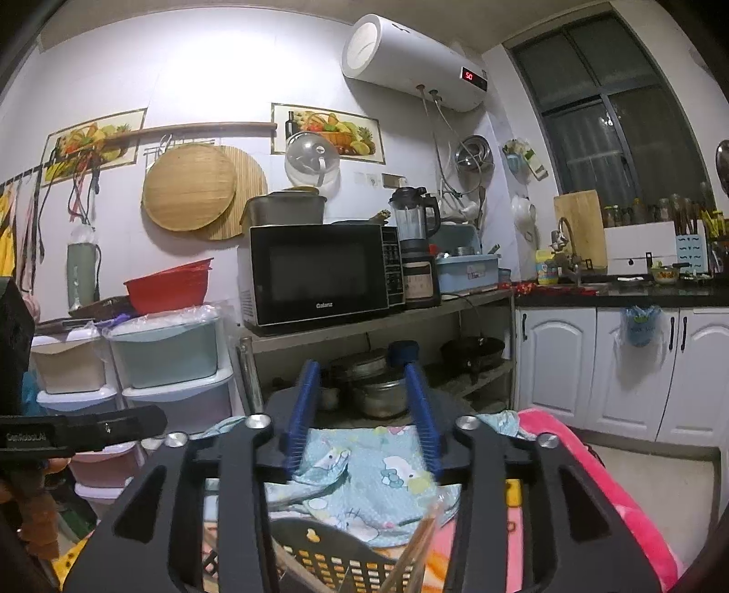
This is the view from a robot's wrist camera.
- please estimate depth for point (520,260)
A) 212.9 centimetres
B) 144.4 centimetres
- B) 144.4 centimetres
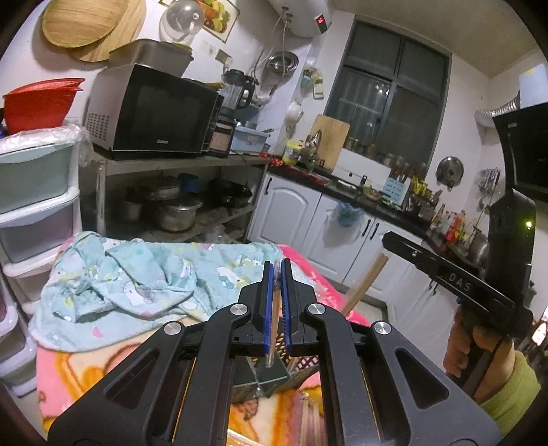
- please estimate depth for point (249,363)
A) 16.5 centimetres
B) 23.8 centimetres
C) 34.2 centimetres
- B) 23.8 centimetres
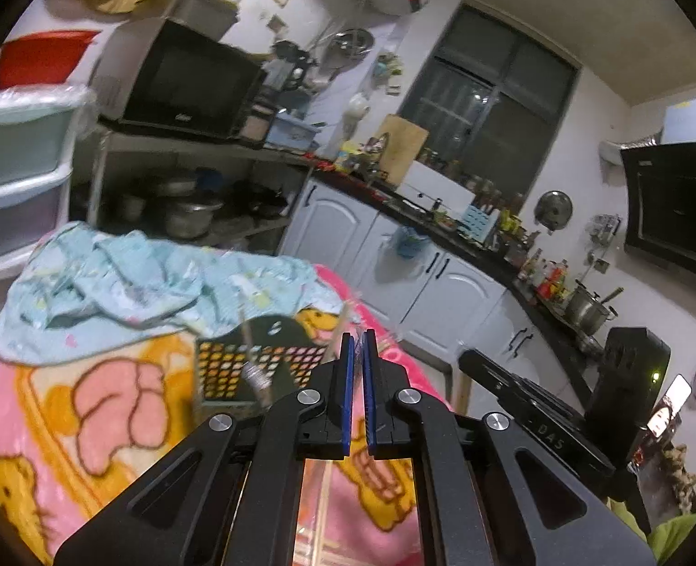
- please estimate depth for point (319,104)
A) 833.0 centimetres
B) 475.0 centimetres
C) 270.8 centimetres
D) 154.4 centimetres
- D) 154.4 centimetres
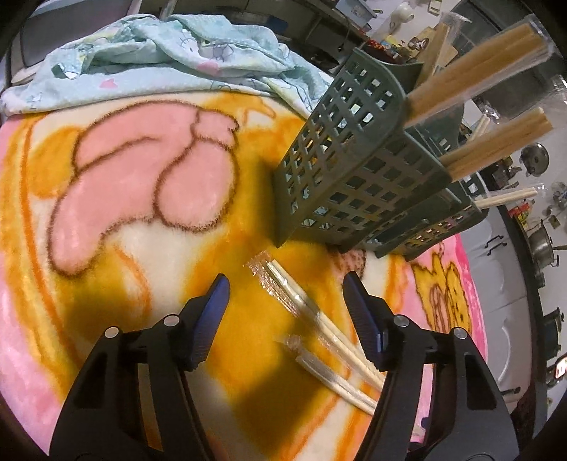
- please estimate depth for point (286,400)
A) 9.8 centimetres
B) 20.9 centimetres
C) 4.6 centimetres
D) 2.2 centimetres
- A) 9.8 centimetres
